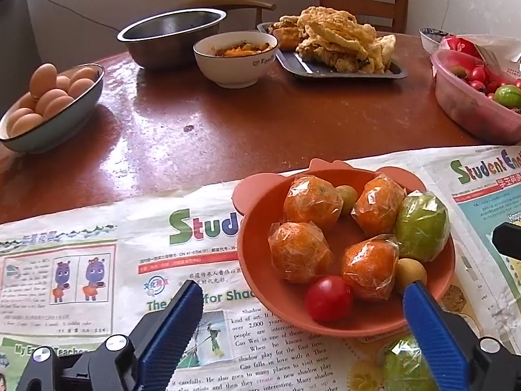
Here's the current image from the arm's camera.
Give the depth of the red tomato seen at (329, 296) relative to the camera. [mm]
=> 164 mm
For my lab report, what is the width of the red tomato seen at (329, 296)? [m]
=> 0.029 m
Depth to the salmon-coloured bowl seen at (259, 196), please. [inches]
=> 8.2 in
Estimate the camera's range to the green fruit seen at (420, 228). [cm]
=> 18.7 cm
